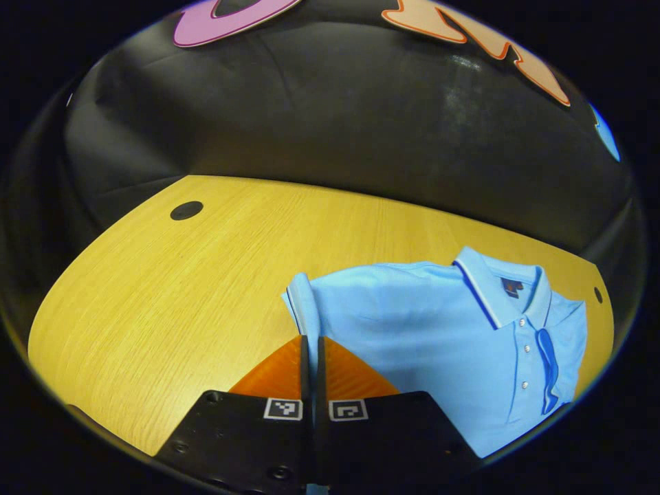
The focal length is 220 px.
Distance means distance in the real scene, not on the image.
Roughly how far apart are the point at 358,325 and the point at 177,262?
0.196 m

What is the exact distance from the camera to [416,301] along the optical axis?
180mm

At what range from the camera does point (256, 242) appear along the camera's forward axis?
0.746 ft

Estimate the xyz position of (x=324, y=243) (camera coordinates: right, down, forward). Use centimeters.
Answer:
(-0.6, -0.5, 23.4)

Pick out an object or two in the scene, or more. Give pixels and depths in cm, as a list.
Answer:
- light blue polo shirt (427, 323): 16.6 cm
- wooden table (166, 295): 16.1 cm
- collar (481, 287): 19.4 cm

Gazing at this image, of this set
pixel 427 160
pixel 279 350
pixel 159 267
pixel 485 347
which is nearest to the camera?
pixel 279 350

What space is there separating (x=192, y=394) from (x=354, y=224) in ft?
0.843

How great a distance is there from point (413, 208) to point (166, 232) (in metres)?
0.352

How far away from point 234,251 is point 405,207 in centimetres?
24.3

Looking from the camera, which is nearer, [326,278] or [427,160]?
[326,278]

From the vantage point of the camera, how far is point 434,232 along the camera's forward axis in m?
0.265

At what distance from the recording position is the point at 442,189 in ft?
0.964

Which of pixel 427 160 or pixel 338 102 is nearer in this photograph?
pixel 338 102

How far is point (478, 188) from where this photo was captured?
272mm

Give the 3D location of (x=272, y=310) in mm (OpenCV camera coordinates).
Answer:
(-46, 57, 165)

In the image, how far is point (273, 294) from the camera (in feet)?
0.582

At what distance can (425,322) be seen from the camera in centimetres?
16.7

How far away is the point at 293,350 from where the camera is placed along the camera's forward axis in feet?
0.393
